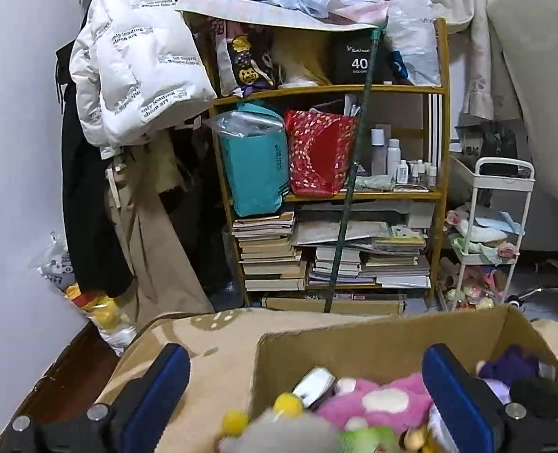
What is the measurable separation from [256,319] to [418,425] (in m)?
0.28

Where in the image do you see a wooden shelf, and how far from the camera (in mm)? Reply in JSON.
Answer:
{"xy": [330, 195], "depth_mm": 904}

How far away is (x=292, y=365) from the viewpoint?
0.829 feet

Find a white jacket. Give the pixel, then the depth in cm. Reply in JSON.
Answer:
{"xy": [135, 65], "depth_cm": 54.0}

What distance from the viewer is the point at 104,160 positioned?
765mm

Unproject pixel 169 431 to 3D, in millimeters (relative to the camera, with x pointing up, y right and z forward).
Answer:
(-214, -124, 263)

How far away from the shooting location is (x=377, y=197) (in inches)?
34.74

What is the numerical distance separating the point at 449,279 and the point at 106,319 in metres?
1.20

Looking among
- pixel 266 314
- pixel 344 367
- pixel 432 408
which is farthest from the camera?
pixel 266 314

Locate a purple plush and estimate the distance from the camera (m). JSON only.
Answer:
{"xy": [511, 365], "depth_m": 0.167}

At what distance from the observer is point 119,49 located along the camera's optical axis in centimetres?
53.1

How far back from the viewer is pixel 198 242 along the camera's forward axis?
1070 mm

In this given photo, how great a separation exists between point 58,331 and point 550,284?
1.94 metres

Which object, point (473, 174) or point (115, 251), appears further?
point (115, 251)

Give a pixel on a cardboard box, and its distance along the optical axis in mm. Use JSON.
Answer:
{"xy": [361, 344], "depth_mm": 242}

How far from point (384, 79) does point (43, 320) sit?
1.34 meters

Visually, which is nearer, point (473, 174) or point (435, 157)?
point (473, 174)

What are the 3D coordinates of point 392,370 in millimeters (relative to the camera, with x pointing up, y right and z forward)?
(-135, 106, 254)

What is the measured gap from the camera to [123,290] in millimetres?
884

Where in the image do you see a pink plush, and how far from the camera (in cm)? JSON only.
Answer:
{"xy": [381, 403], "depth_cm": 21.8}

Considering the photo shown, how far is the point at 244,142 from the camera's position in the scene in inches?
31.94

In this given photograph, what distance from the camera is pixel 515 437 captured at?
44 mm

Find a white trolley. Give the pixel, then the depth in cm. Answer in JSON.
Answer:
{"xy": [496, 235], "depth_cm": 72.3}
